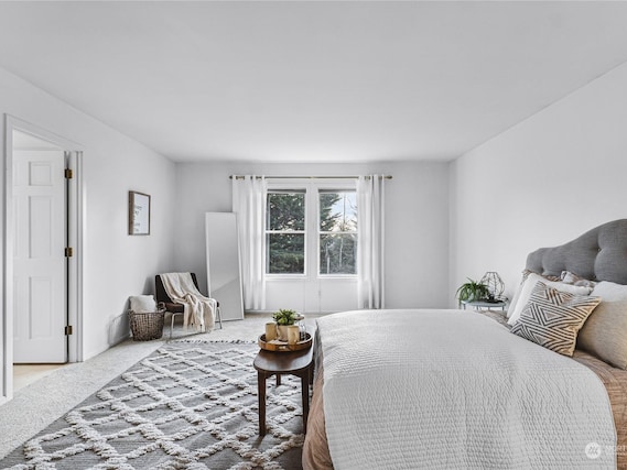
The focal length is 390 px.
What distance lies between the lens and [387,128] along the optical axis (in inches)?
169

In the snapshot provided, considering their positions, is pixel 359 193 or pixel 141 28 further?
pixel 359 193

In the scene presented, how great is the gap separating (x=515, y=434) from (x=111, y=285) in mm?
4193

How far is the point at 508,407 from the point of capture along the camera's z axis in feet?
5.57

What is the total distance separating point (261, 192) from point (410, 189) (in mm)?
2379

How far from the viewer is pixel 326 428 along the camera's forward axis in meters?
1.70

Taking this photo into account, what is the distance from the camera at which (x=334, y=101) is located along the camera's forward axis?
346cm

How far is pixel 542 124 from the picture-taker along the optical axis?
11.9 feet

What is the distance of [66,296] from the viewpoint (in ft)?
12.6

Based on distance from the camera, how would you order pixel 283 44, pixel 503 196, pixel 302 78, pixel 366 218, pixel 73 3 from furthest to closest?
pixel 366 218, pixel 503 196, pixel 302 78, pixel 283 44, pixel 73 3

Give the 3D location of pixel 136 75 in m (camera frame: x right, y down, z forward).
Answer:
(-1.33, -1.20, 2.92)

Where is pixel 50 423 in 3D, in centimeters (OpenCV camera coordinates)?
(-174, 125, 257)

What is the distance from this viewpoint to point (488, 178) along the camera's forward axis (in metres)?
4.81

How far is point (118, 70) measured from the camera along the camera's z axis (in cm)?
285

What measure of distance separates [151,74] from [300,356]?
231cm

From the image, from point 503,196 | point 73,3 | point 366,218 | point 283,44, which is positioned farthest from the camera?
point 366,218

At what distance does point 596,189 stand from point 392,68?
71.4 inches

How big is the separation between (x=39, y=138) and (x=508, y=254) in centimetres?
473

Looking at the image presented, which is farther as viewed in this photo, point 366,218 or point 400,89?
point 366,218

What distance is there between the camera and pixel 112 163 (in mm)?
4429

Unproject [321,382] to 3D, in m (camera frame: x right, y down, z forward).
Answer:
(0.04, 0.76, 2.00)

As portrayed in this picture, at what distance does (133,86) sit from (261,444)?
9.28ft

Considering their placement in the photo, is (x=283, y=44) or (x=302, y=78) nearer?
(x=283, y=44)
